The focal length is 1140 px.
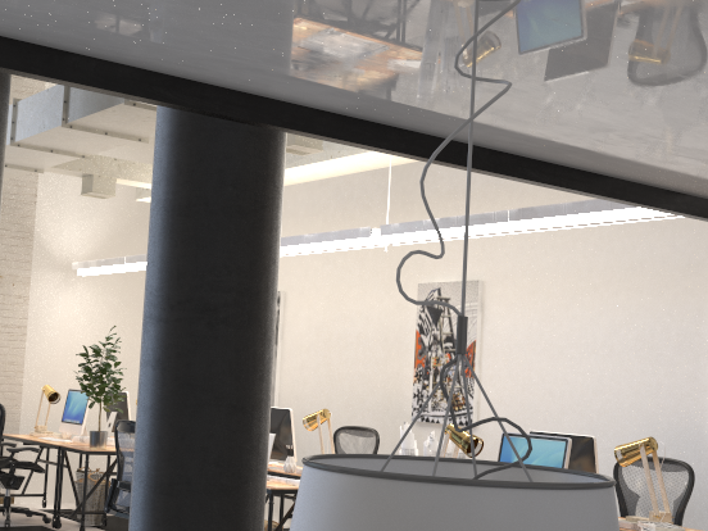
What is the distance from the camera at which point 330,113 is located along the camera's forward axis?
12.0 ft

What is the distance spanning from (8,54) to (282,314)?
858 centimetres

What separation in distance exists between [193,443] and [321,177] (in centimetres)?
535

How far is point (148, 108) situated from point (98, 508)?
15.5 feet

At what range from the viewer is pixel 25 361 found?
11.6m

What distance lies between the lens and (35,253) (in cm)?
1174

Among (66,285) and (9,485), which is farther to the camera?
(66,285)

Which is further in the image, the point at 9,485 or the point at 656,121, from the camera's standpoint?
the point at 9,485

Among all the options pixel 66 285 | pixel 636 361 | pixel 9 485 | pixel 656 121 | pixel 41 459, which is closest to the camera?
pixel 656 121

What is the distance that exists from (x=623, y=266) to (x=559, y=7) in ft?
19.4

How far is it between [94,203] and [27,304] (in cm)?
135

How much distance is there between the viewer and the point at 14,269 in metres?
11.6

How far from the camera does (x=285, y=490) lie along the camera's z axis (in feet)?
24.1

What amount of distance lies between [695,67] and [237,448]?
2.16 m

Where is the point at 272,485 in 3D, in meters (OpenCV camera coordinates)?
(-0.54, 1.46, 7.50)

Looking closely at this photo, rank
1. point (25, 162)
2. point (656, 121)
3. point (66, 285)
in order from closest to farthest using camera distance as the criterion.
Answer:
point (656, 121)
point (25, 162)
point (66, 285)

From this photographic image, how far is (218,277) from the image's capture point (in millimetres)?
4254

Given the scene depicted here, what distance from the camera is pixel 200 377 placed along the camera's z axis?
4.21 m

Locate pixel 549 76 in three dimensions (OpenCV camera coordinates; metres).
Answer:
(0.53, -0.51, 3.15)

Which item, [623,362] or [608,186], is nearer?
[608,186]

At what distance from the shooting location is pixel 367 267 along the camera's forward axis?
10522mm

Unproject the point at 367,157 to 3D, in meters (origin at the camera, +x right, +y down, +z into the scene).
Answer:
(0.09, -0.80, 8.42)

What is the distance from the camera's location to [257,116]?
3470 millimetres
